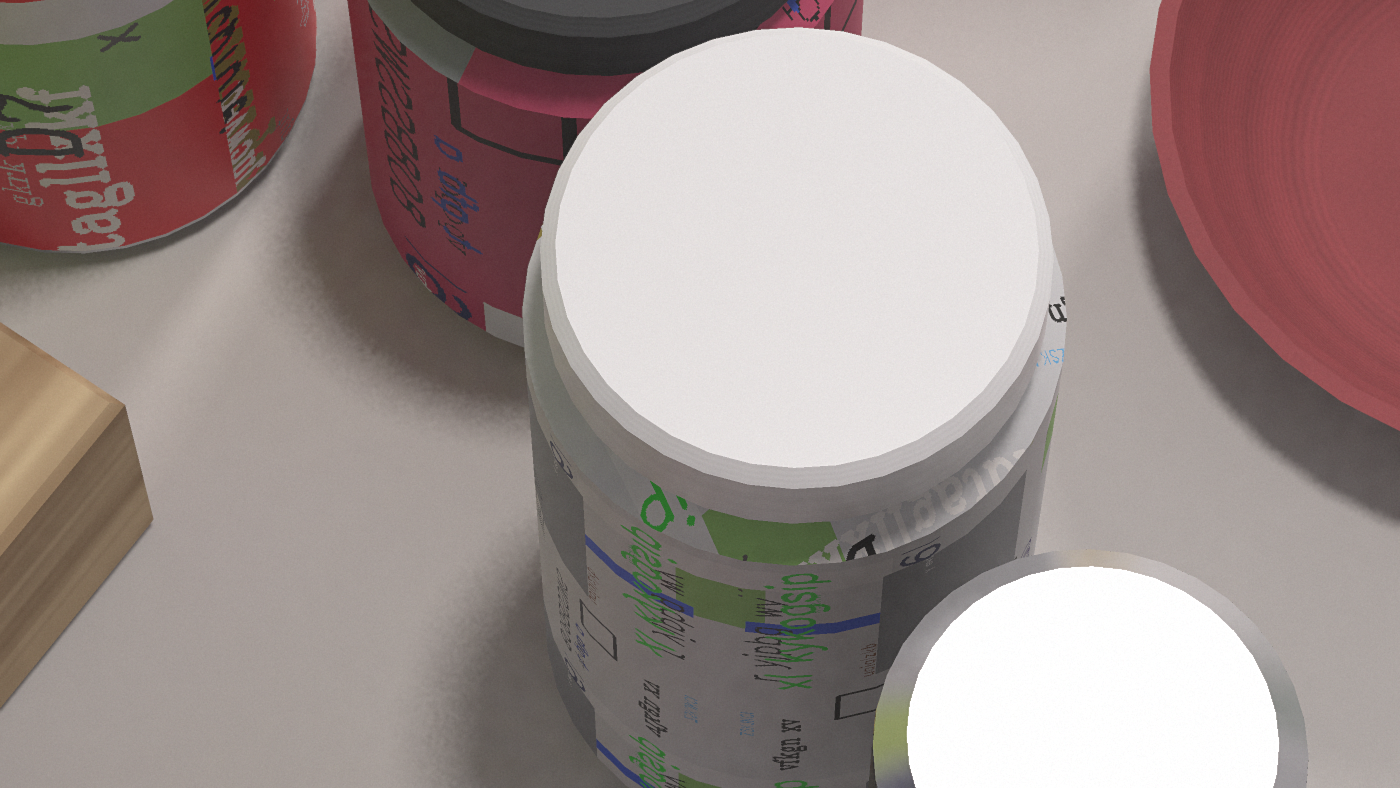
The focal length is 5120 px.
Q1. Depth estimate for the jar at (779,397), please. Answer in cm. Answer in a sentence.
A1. In this image, the depth of the jar at (779,397) is roughly 64.2 centimeters.

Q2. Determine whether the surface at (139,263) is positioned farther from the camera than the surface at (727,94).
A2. yes

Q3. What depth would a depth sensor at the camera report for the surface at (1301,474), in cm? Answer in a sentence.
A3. From the look of it, the surface at (1301,474) is 78.0 centimeters from the camera.

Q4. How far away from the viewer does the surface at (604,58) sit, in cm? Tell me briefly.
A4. The scene depth at the surface at (604,58) is 69.9 centimeters.

